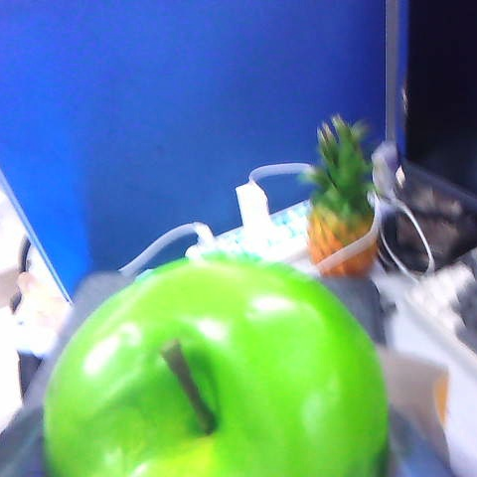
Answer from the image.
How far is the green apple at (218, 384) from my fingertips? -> about 0.7 inches
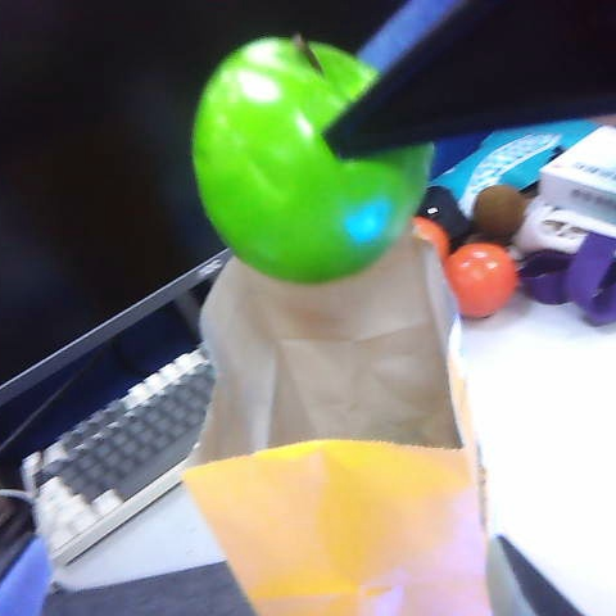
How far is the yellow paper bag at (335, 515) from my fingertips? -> about 4.5 inches
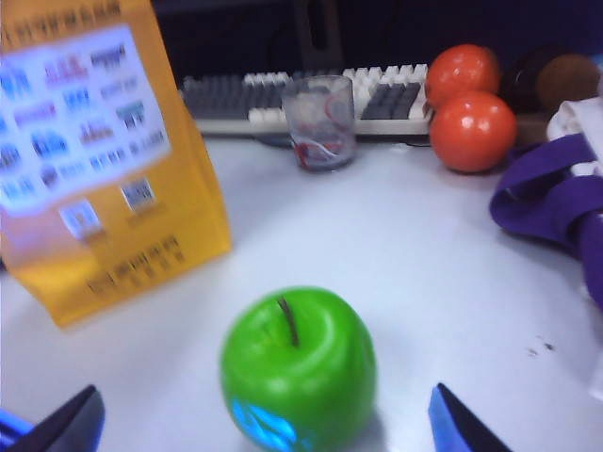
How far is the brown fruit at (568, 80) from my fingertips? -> about 16.5 inches
